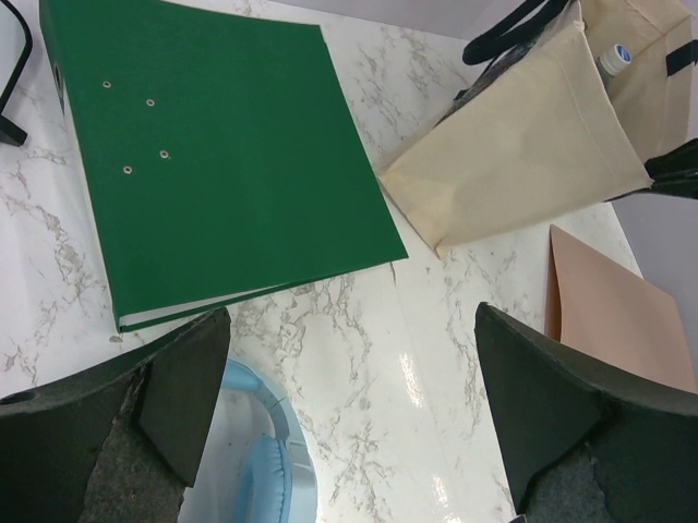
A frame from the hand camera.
If image x increased to the left instead, would the x of the green binder @ (218, 142) minus the x of the blue-and-white cap @ (614, 57) be positive or negative?
=> positive
If this image were rotated 180 degrees, which side of the gripper would the green binder @ (218, 142) be on, left or right?
=> right
